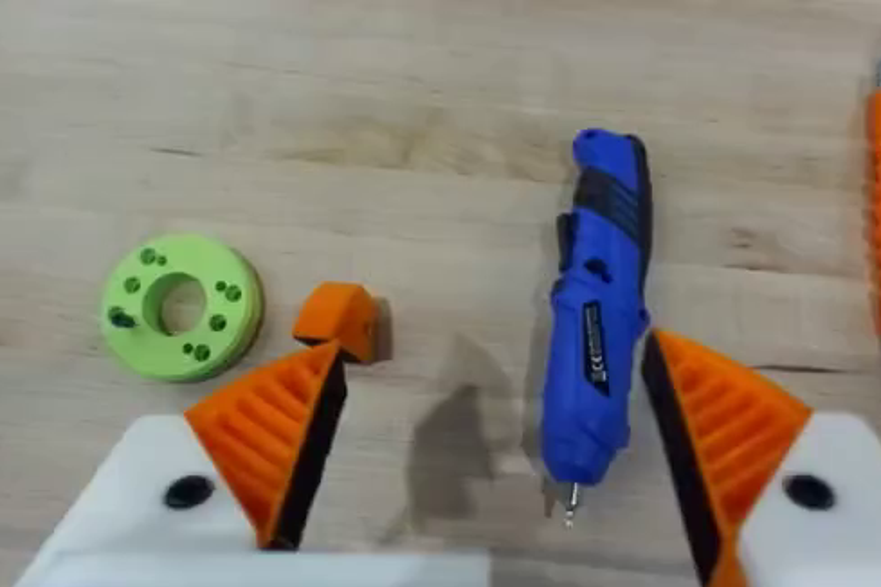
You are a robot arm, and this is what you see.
Does the green disc stretch wider than 9in? Write 1 for yes and 0 for no.
Answer:
0
Could you tell me how far apart the green disc at pixel <193, 353> and the blue screwdriver at pixel <606, 225> really are?
Answer:
9.7in
